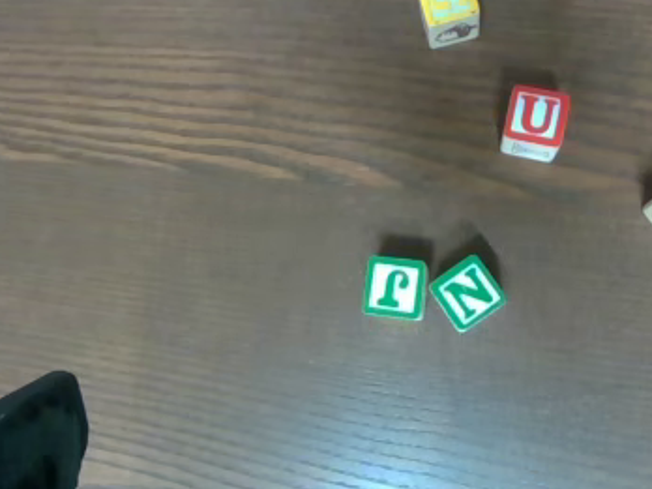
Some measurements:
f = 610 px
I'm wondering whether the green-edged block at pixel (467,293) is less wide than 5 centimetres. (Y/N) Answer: Y.
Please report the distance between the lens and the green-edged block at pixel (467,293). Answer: 30.8 centimetres.
